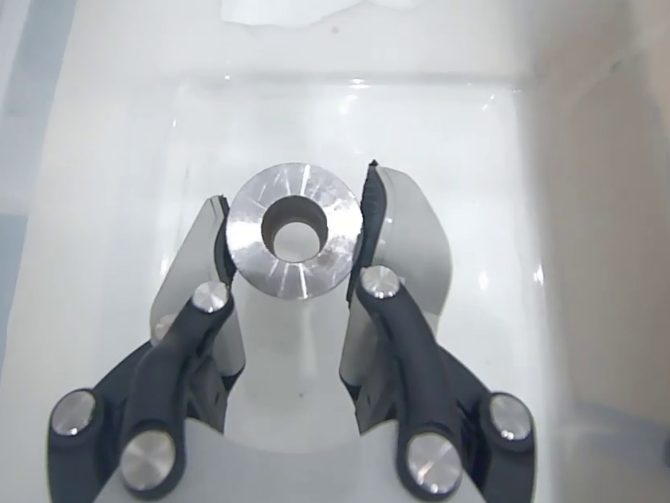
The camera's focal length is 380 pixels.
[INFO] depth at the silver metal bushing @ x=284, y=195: 4.3 in
